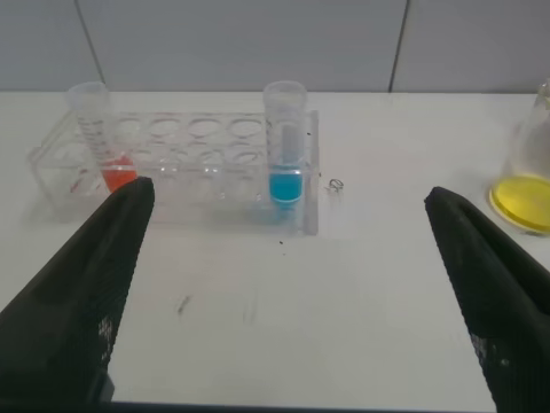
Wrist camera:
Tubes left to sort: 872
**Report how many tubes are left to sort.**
There are 872 tubes left to sort.

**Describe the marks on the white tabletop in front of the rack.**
Faint dark smudges and specks

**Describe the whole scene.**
A clear plastic rack stands on a white tabletop, holding one tube with red liquid and another with blue liquid. To the right is a clear container with yellow liquid in it, partly cut off by the edge of the photo. Two dark gripper fingers reach in from the left and right, with grey panels behind the table.

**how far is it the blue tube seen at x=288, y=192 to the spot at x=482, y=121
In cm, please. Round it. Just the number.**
29

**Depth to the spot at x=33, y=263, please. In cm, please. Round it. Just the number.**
33

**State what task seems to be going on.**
The gripper seems to be handling tubes and containers of coloured liquid around a rack.

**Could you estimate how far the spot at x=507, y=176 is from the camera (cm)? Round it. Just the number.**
33

